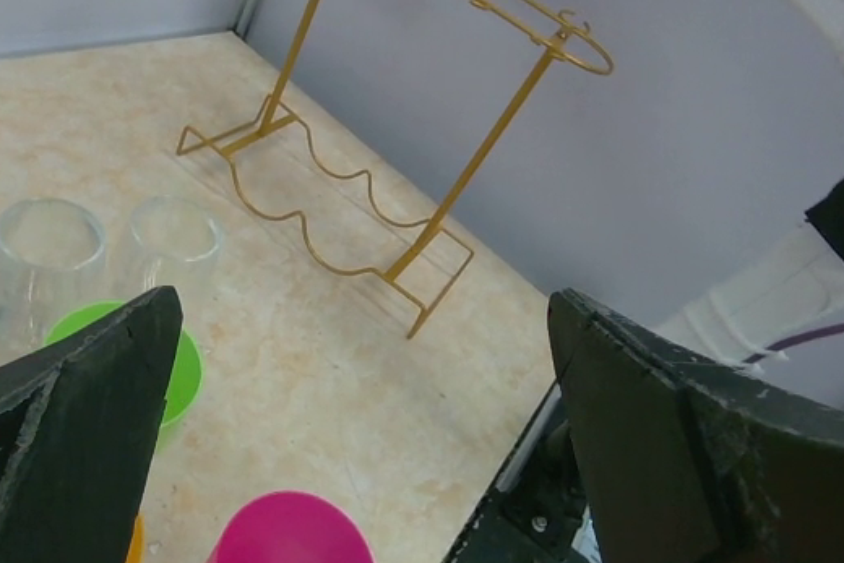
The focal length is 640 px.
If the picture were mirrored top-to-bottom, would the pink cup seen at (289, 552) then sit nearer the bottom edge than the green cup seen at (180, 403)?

No

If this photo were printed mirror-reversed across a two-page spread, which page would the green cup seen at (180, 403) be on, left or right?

Right

